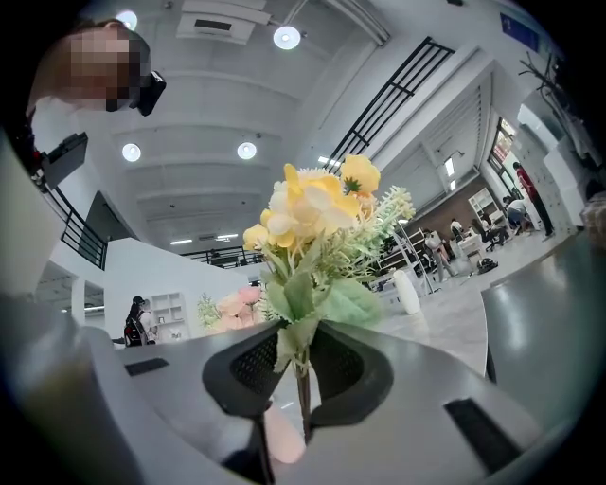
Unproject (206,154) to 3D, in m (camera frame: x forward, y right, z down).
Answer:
(3.505, -2.978, -2.823)

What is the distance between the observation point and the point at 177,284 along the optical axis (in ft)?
8.664

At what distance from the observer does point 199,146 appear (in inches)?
124.63

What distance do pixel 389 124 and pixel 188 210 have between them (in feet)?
22.162

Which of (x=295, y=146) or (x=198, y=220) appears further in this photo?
(x=198, y=220)

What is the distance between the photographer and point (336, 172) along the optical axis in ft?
9.401

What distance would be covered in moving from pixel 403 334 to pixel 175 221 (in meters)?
7.426

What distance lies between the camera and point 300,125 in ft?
11.202

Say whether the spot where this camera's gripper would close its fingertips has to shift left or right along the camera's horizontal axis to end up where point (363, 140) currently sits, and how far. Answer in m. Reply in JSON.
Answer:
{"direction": "right", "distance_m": 1.090}

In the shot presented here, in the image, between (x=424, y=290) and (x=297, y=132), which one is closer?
(x=424, y=290)

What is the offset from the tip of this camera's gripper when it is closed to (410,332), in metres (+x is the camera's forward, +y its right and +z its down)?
(0.242, 0.349, 0.225)

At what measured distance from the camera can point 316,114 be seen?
291.6cm

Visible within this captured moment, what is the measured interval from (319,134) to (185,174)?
4433mm

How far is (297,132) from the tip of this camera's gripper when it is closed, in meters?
4.863

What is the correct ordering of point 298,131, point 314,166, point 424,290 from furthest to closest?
point 314,166 > point 298,131 > point 424,290

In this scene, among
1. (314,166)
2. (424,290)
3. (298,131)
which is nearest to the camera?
(424,290)

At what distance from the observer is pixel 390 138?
161.7cm

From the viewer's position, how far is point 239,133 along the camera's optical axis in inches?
131.52

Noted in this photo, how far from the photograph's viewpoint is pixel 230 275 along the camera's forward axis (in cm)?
340.0

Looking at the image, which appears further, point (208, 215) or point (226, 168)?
point (208, 215)

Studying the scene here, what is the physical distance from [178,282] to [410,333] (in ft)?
13.288

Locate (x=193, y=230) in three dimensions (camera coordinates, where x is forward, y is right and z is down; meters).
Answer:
(5.762, -5.142, -0.708)

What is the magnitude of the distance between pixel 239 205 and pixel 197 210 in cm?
177.3

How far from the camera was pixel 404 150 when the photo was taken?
157.5 centimetres

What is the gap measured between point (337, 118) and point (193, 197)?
214.57 inches

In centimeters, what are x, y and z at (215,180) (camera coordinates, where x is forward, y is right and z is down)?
(437.9, -311.8, -233.0)

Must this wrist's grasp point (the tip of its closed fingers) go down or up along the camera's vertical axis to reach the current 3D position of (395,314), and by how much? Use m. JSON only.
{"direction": "down", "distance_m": 0.268}
